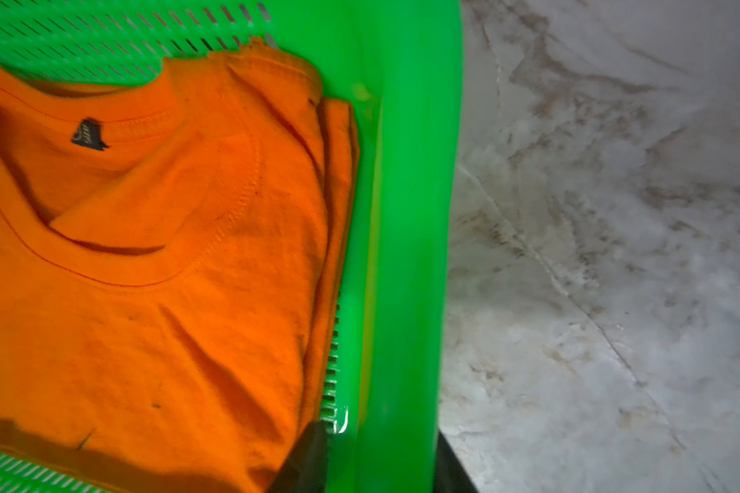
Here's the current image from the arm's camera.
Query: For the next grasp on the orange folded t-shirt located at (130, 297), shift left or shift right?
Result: Left, I think.
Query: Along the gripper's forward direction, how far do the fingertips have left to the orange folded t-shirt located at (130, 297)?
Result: 6.8 cm ahead.
